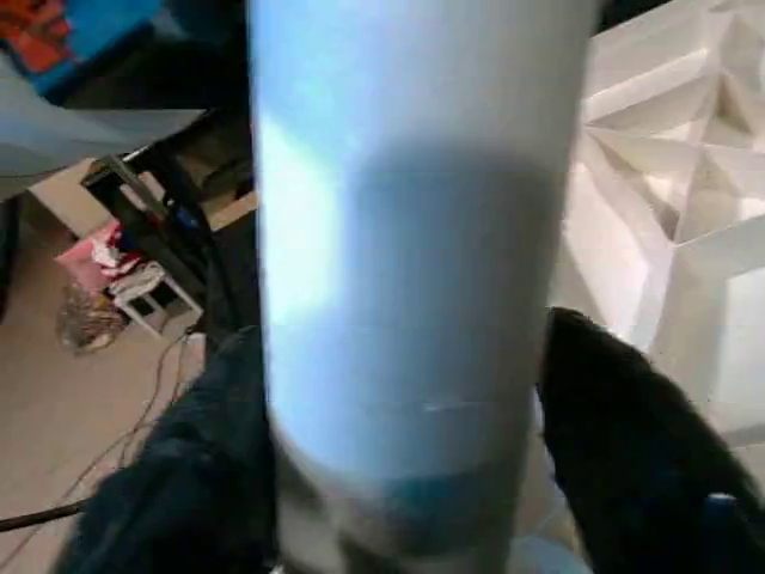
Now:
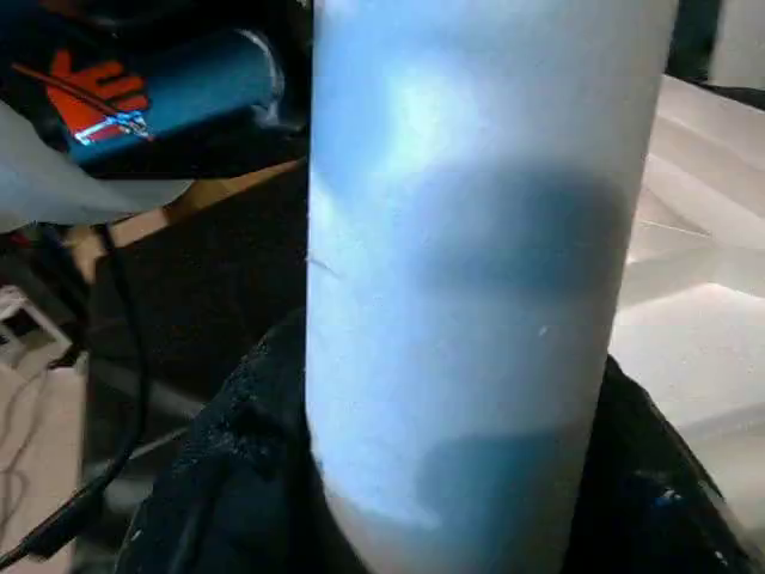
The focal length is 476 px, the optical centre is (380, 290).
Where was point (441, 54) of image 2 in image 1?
out of view
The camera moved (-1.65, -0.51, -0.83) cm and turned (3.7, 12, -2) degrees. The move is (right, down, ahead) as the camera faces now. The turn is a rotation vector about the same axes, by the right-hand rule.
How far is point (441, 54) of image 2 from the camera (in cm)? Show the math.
Same point in image 1: out of view, so can't triangulate
Depth by eye: about 5.0 cm
